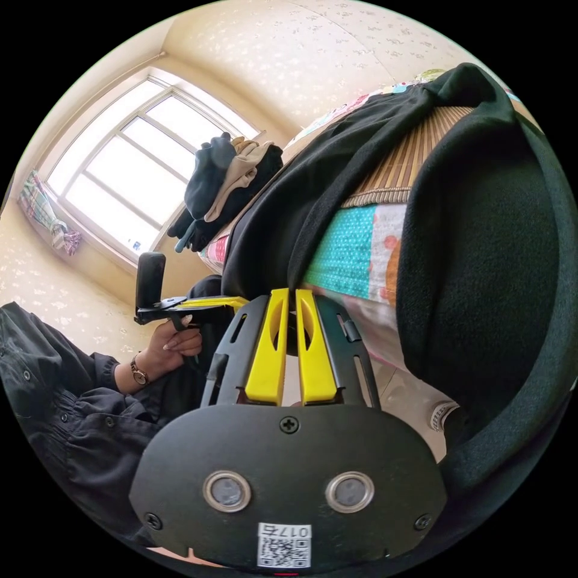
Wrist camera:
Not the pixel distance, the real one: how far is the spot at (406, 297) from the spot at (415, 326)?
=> 0.019 m
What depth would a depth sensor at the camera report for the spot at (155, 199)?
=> 1.240 m
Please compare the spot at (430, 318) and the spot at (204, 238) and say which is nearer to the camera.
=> The spot at (430, 318)
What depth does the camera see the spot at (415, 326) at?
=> 0.086 m
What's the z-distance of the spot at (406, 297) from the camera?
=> 0.086 m
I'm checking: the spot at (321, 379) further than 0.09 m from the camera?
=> No
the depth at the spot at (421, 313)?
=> 0.080 m
